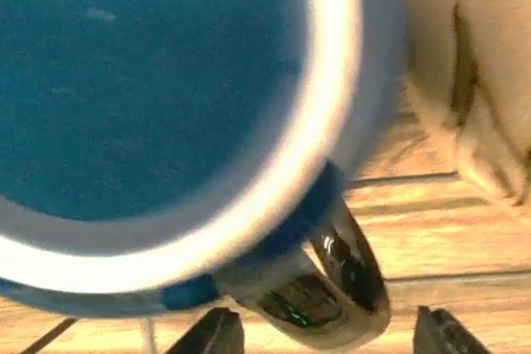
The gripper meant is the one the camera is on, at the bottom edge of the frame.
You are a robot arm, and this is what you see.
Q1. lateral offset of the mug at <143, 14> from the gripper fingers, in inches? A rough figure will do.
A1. 1 inch left.

